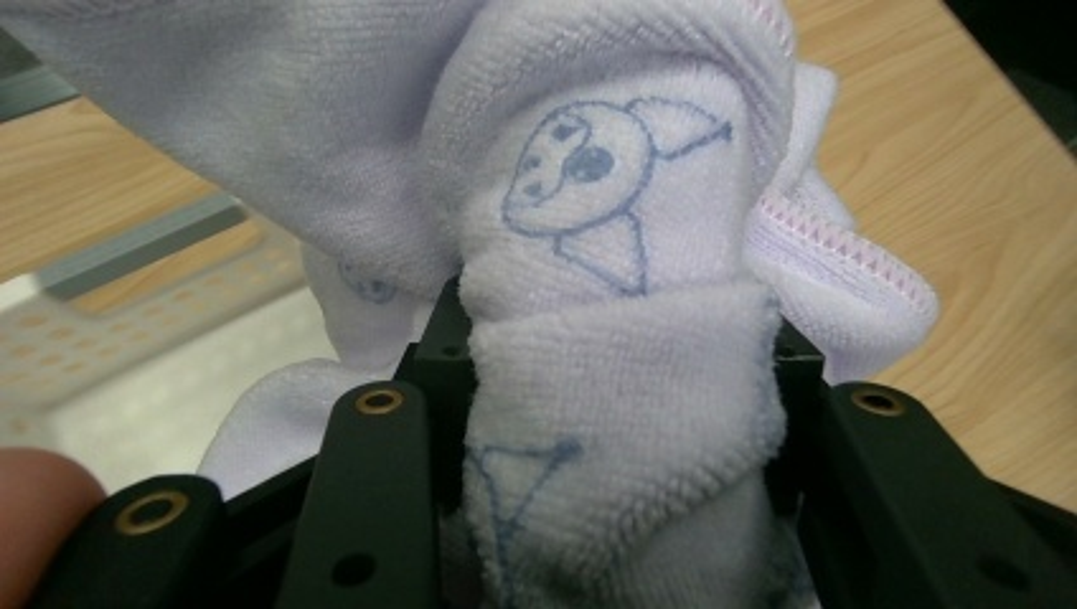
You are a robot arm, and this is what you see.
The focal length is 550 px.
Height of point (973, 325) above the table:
0.0 centimetres.
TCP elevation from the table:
20.0 centimetres.
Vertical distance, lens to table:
30.5 centimetres.
